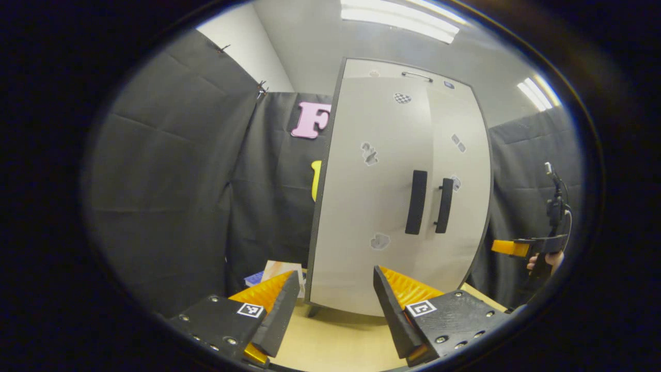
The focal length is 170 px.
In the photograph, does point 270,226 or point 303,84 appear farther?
point 303,84

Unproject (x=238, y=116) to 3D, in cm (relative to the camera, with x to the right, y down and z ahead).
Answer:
(-69.0, -59.3, 97.6)

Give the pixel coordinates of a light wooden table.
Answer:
[335,341]

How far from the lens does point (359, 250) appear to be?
15.30 inches

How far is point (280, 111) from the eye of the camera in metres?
1.150

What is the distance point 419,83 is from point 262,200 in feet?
3.694

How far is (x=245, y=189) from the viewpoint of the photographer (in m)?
1.027

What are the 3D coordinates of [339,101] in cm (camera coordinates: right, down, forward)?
(2.4, -30.9, 45.7)

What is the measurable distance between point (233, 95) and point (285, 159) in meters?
0.703

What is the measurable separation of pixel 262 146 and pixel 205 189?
1.757 ft

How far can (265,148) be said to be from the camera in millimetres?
1096

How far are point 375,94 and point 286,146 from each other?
0.846 meters

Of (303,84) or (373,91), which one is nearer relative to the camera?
(373,91)

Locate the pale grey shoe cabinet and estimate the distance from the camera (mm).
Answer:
(372, 197), 393 mm

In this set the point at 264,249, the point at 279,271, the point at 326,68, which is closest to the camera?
the point at 279,271

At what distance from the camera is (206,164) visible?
78.0 cm

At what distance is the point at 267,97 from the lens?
114.5 centimetres

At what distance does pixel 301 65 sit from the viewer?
74.84 inches

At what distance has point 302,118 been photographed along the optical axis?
1178 millimetres
